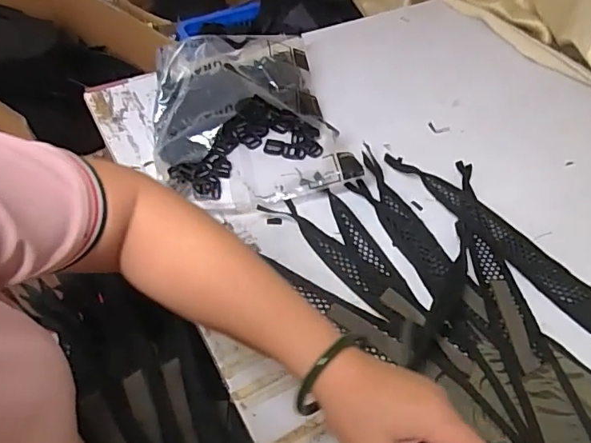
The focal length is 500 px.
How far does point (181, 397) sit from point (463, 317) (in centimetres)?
31.2

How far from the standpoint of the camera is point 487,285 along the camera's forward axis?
603 millimetres

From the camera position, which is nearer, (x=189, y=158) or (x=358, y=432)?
(x=358, y=432)

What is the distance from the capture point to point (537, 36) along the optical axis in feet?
2.999

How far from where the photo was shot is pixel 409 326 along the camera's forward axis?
537 millimetres

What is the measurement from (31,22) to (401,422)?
1399 millimetres

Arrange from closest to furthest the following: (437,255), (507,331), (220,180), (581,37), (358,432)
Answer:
(358,432), (507,331), (437,255), (220,180), (581,37)

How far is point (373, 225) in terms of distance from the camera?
651 millimetres

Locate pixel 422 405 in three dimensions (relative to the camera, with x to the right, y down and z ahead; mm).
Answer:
(83, 120, 324)

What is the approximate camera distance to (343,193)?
68.5 centimetres

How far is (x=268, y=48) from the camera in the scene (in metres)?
0.807

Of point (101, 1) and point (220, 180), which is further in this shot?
point (101, 1)

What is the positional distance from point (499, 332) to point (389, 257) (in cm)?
15.2

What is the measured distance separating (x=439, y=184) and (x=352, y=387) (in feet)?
1.372

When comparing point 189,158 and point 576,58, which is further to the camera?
point 576,58

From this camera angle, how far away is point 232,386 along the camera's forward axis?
51.3 cm

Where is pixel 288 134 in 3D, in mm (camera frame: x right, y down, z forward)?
(-11, -131, 757)

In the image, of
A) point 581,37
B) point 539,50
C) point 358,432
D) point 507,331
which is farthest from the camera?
point 539,50

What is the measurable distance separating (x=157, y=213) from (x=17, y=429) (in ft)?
0.535

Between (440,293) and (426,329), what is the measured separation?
2.12 inches

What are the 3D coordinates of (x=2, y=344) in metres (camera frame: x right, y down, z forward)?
(-0.170, 0.071, 0.295)

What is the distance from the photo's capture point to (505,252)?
62.9 centimetres

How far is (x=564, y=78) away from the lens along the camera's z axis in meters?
0.890
